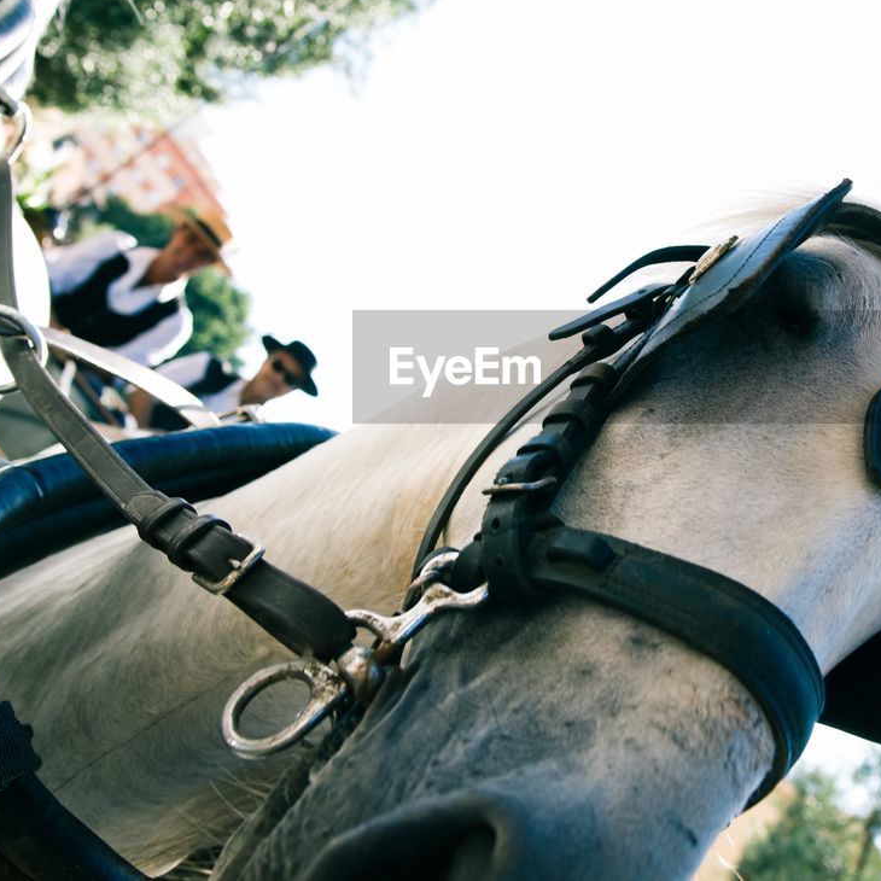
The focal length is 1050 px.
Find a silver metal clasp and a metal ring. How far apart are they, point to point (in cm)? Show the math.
Silver metal clasp: at (350, 664), depth ≈ 55.6 cm
Metal ring: at (302, 721), depth ≈ 54.5 cm
Offset across the image ≈ 3.5 cm
Depth offset = 55.6 - 54.5 = 1.1 cm
Total distance = √(offset across the image² + depth offset²) = √(3.5² + 1.1²) = 3.7 cm
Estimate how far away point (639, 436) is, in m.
0.638
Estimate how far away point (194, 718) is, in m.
0.712
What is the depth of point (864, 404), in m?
0.663
